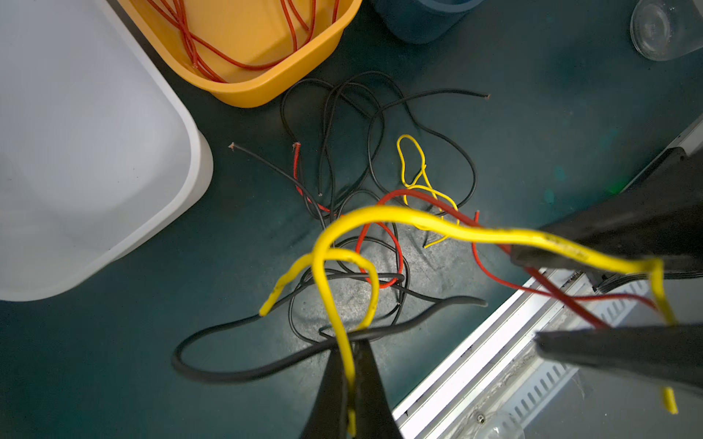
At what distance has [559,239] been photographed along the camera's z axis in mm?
68

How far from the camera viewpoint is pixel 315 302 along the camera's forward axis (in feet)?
0.81

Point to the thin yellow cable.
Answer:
(456, 231)

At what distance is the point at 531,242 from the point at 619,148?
0.38m

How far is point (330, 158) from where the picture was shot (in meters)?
0.25

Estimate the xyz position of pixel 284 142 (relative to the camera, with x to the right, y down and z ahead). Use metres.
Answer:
(-0.061, -0.063, 0.239)

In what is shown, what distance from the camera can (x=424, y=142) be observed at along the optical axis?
0.865 ft

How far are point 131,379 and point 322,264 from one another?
270 millimetres

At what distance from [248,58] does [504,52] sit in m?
0.28

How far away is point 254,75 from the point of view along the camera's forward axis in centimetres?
22.9

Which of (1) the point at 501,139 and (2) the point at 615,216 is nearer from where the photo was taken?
(2) the point at 615,216

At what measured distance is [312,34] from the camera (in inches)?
9.32

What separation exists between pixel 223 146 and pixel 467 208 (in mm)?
260

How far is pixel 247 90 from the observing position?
0.17 m

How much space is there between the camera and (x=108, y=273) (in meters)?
0.22

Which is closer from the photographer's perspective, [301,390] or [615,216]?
[615,216]

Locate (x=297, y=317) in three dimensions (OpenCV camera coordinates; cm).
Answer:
(-4.9, 9.9, 24.5)

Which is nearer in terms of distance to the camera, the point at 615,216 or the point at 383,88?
the point at 615,216
